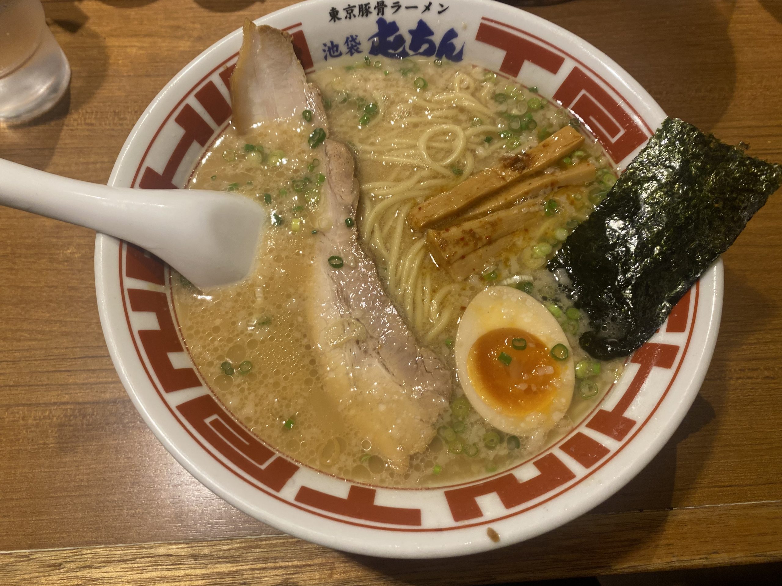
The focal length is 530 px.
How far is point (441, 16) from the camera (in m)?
0.202
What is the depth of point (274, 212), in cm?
20.2
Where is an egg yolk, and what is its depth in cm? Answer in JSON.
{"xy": [512, 371], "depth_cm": 17.9}
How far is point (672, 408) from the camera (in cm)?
15.0
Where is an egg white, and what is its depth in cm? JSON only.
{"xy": [532, 323], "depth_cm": 18.5}
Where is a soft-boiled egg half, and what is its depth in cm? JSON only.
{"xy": [514, 362], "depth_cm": 17.9}
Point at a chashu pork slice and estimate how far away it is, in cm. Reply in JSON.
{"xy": [352, 290], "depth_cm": 19.0}
